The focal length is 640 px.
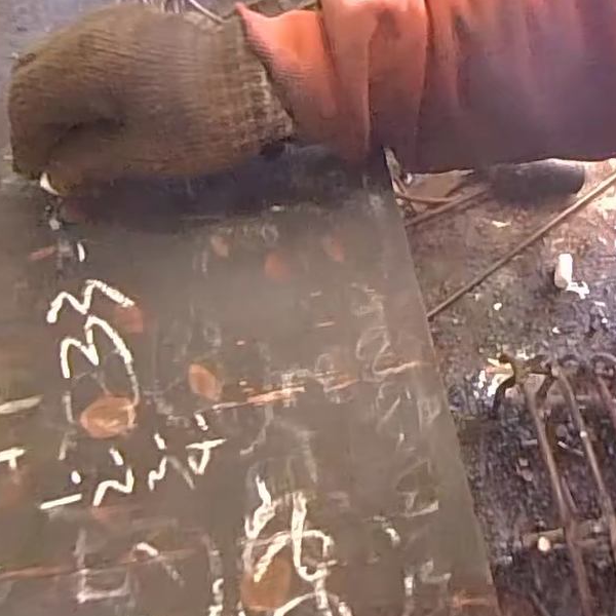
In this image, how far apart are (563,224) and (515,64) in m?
0.190

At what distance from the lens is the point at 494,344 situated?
0.451m

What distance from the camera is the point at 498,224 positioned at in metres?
0.491

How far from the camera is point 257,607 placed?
29.9 centimetres

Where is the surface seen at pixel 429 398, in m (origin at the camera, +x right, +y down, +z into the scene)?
(0.069, 0.051, 0.344)

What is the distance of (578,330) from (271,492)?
260mm

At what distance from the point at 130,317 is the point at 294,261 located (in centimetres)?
9.7

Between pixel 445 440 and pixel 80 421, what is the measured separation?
0.617ft

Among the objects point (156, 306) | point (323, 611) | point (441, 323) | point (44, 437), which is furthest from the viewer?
point (441, 323)

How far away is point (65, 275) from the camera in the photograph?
378mm

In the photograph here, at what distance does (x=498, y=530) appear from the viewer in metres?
0.394

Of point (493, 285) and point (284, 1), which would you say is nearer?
point (493, 285)

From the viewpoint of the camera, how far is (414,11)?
1.041ft

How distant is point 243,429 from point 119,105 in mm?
172

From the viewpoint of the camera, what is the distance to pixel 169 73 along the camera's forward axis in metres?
0.321

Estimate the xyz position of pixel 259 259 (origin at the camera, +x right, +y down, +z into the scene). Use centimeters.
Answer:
(-2.6, -2.8, 38.7)

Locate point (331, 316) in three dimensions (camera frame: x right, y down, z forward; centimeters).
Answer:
(1.6, 0.6, 36.9)

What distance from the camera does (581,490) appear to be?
394mm

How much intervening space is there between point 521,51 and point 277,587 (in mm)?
294

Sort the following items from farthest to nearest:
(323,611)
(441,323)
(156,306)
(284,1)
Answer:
(284,1)
(441,323)
(156,306)
(323,611)

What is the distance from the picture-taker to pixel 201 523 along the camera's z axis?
0.317 meters

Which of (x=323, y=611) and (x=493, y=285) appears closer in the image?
(x=323, y=611)
